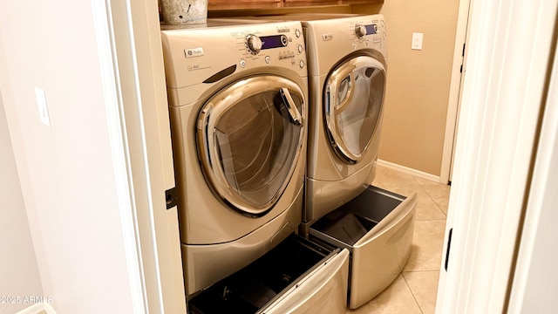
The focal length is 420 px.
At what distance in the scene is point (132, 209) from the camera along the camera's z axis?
3.34 feet

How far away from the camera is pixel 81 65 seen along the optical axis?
39.7 inches

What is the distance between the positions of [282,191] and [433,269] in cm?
108

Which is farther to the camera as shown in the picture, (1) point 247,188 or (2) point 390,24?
(2) point 390,24

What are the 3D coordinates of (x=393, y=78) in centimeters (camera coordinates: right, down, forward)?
(88, -60, 321)

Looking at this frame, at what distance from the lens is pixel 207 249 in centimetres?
145

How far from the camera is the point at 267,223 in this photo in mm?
1646

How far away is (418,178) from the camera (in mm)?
3275

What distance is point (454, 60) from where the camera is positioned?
9.30 ft

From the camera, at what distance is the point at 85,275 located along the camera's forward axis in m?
1.42

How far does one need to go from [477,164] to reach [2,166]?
1.78m

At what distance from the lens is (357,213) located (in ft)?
7.37

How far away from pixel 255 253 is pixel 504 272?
46.6 inches

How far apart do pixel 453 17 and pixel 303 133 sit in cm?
175

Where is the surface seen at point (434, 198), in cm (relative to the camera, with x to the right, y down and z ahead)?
(111, 30, 297)

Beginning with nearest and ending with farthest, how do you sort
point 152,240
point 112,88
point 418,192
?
point 112,88 < point 152,240 < point 418,192

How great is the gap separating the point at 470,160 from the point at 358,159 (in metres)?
1.50

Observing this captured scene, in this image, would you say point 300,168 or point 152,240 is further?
point 300,168

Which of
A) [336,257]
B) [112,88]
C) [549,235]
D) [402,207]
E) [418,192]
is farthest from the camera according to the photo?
[418,192]

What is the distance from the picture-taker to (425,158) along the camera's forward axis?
127 inches

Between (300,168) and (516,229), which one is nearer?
(516,229)

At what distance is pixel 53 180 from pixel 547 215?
142cm

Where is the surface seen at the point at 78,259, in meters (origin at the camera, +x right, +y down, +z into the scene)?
(-0.68, 0.35, 1.41)
